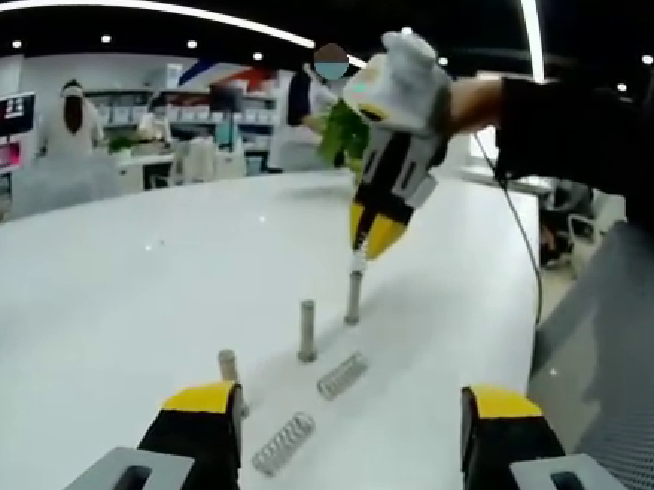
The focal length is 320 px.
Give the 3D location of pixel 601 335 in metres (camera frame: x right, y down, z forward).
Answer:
(0.231, 0.081, 0.186)

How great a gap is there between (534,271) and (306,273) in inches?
15.96

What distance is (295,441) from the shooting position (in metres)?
0.186

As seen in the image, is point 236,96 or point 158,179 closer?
point 158,179

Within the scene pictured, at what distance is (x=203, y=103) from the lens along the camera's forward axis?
440.2 cm

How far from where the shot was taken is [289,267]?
1.557 ft

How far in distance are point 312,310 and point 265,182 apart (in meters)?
1.138

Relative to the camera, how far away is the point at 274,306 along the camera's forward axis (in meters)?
0.362

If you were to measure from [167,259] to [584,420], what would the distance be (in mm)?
563

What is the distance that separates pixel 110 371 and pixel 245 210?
25.04 inches

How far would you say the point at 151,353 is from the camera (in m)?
0.256

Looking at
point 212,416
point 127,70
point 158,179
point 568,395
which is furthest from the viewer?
point 127,70

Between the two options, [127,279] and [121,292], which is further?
[127,279]

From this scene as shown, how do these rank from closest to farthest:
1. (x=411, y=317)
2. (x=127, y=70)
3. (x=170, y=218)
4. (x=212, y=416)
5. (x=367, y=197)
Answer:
(x=212, y=416) < (x=367, y=197) < (x=411, y=317) < (x=170, y=218) < (x=127, y=70)

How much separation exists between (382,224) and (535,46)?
4.177 metres

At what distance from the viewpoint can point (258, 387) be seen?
0.234 metres

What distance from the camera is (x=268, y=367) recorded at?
0.261m

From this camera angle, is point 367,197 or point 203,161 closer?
point 367,197

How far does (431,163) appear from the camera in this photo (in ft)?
0.825

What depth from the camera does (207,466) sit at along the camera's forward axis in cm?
6.1

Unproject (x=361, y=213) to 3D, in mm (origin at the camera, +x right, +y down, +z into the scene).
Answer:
(33, -30, 305)

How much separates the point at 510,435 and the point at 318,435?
0.159 metres

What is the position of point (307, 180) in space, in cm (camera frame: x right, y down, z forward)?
(-9.2, -29.3, 143.0)
